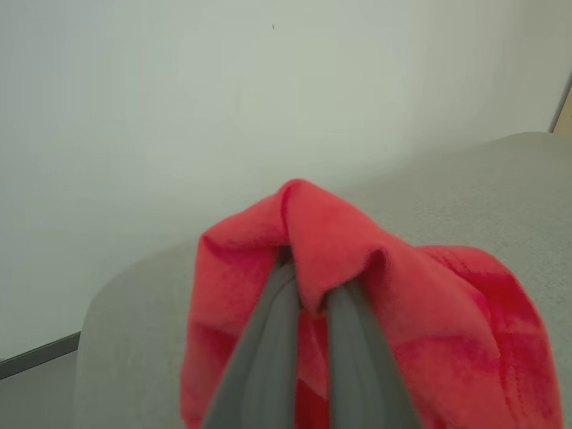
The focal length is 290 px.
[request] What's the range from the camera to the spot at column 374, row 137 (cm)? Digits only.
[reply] 74.0
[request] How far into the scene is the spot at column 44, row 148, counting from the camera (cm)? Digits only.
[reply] 47.4
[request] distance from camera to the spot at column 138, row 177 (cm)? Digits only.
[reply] 56.6
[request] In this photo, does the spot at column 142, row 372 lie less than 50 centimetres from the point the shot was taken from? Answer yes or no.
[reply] yes
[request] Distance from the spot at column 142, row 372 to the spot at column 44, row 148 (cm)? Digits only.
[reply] 43.8
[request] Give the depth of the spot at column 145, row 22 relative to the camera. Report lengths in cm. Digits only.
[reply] 43.0
